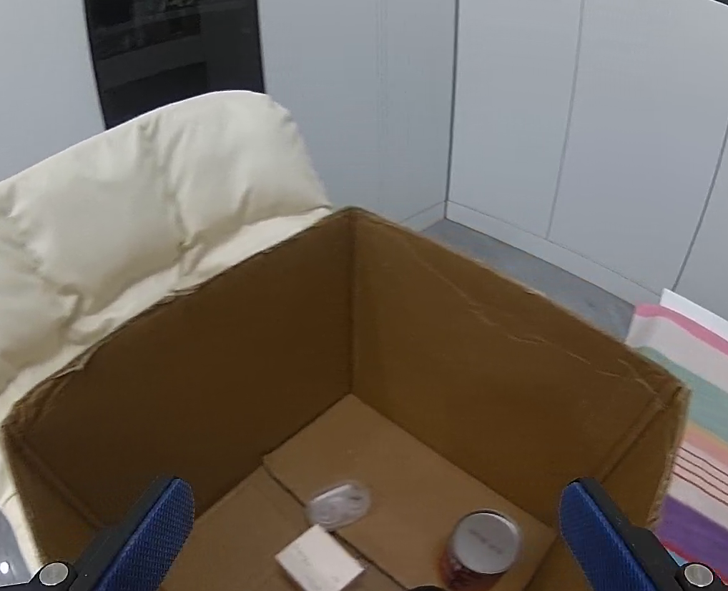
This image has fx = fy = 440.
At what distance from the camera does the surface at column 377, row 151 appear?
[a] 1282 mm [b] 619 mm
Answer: a
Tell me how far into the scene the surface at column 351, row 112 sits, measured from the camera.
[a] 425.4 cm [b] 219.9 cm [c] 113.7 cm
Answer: c
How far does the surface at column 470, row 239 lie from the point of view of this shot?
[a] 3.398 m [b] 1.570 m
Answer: b
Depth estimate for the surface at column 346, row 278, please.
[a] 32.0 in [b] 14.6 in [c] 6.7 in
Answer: b
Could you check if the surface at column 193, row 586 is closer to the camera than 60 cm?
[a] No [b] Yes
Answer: b
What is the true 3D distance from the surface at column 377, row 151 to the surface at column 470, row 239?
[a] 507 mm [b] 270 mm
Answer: a
